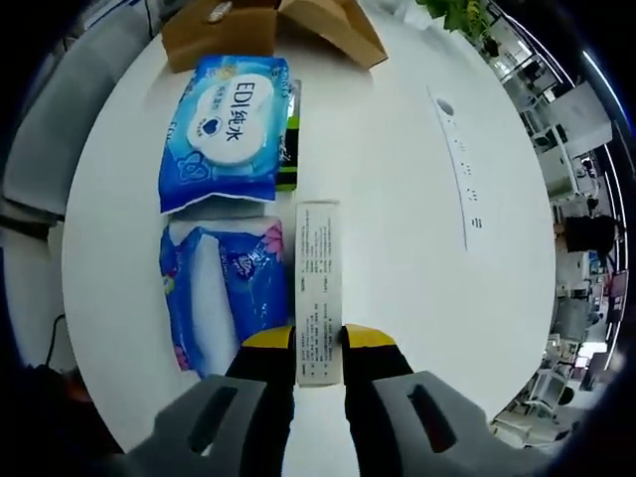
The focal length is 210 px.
the spot at pixel <478, 169> farther than the spot at pixel <327, 222> by: 133 millimeters
the spot at pixel <383, 270> farther than the spot at pixel <224, 142> by: 51 millimeters
the spot at pixel <495, 182> farther than the spot at pixel <375, 189> by: 62 millimeters
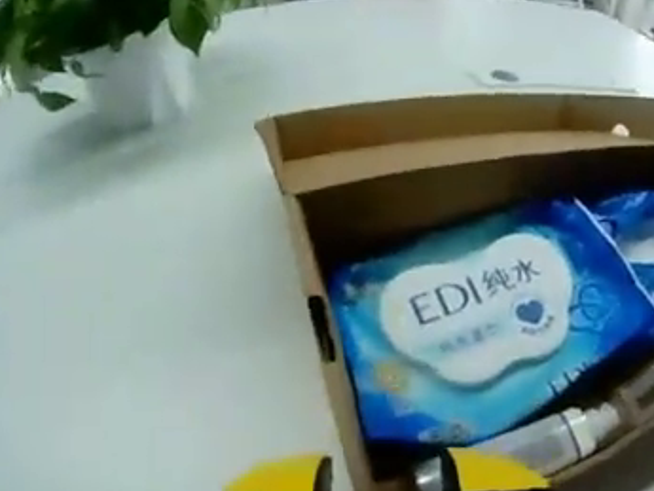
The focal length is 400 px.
the spot at pixel <361, 0> farther than the spot at pixel <158, 12> by: 459 millimeters
the spot at pixel <309, 82> farther than the spot at pixel <349, 275> by: 269 millimeters
the spot at pixel <308, 317> farther than the spot at pixel <442, 292> by: 45 millimeters
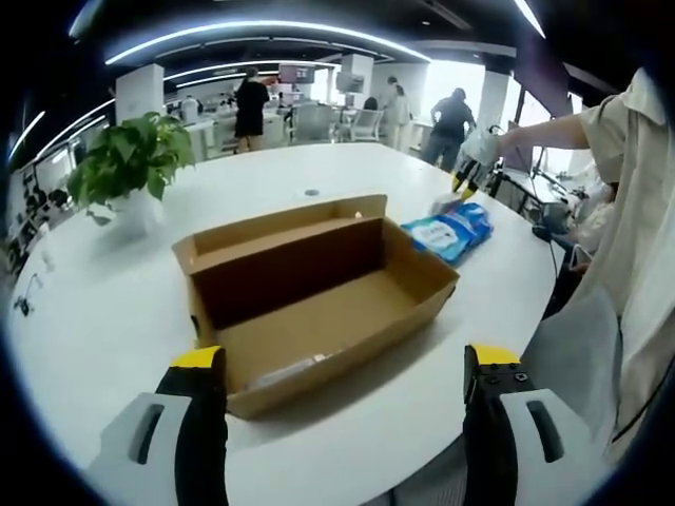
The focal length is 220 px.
the spot at pixel <358, 308> farther than the spot at pixel <452, 373> by: 75 millimeters
the spot at pixel <245, 144> farther than the spot at pixel <223, 277> by: 1854 millimeters
